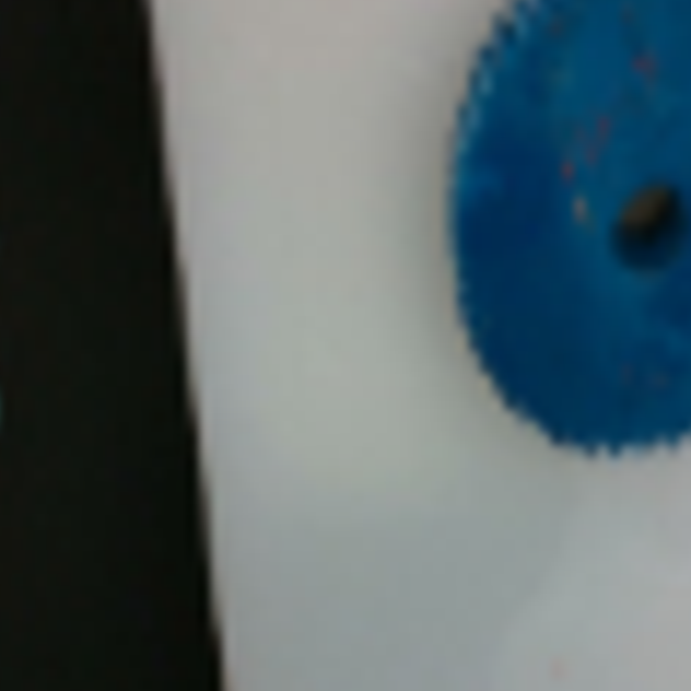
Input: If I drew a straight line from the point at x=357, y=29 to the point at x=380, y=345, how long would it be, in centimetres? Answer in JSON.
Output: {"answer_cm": 8.4}
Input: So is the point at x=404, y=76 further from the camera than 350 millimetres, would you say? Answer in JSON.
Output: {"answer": false}
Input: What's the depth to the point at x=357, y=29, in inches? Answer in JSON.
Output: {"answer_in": 8.6}
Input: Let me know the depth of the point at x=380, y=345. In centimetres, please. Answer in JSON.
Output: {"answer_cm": 23.9}
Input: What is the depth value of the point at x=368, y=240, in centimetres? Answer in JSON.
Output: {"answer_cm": 23.2}
